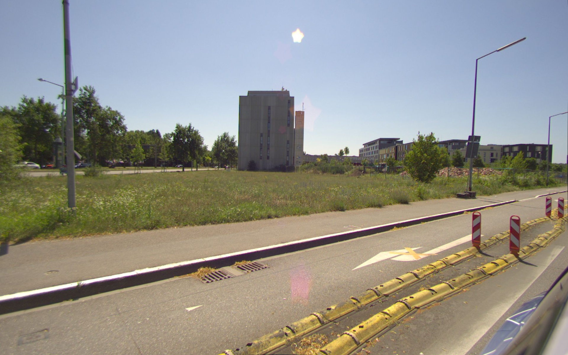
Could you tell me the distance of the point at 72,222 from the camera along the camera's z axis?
6.28 m

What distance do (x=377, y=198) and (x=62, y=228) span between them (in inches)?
393

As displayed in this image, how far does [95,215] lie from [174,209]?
176 cm

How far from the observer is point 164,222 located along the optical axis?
6.82 m

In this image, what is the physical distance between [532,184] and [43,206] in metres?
40.8

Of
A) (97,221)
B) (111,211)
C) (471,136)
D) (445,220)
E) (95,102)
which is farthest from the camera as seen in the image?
(95,102)

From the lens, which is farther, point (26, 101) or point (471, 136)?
point (26, 101)

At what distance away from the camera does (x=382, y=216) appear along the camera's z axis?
366 inches

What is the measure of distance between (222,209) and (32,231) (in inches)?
159

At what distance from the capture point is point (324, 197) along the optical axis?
1098 cm

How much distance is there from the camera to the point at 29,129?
54.3 meters

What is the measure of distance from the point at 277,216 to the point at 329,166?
6799 cm

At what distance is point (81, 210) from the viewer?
6888 mm

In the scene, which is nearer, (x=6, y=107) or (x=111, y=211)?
(x=111, y=211)

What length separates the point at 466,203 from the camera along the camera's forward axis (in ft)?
43.6

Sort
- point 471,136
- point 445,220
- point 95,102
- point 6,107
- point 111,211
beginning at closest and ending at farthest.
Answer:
point 111,211 < point 445,220 < point 471,136 < point 95,102 < point 6,107

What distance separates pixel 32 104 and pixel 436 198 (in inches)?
2775

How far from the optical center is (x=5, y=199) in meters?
8.55

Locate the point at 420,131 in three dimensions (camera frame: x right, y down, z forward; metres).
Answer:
(14.57, -4.28, 30.58)

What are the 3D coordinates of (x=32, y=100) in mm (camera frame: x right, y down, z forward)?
(-47451, -13536, 56217)

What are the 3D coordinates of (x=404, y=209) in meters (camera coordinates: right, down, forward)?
(4.58, 1.26, 10.78)

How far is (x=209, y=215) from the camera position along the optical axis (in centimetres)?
743

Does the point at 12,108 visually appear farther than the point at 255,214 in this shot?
Yes
